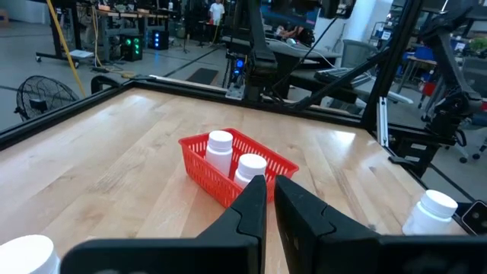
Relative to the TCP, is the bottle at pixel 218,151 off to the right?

no

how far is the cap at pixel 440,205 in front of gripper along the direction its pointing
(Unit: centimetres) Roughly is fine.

It's 16 centimetres.

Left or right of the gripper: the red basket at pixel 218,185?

Left, as far as I can tell.

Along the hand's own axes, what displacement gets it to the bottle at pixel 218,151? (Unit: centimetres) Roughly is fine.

Shift 5 centimetres left, 8 centimetres down and 23 centimetres forward.

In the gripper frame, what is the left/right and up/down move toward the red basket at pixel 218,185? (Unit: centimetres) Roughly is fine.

You'd move 5 centimetres left and 11 centimetres down.

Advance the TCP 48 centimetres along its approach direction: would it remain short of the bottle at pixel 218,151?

no

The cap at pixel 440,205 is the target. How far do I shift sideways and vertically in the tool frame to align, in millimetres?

In the end effector's frame, pointing the fingers straight at the cap at pixel 440,205 calls for a shift of 234 millimetres right and 126 millimetres down.

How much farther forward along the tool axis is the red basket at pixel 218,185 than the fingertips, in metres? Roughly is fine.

0.19 metres from the fingertips.

